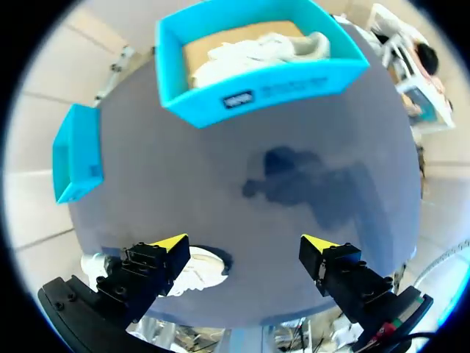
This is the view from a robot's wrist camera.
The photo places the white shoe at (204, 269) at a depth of 284 mm.
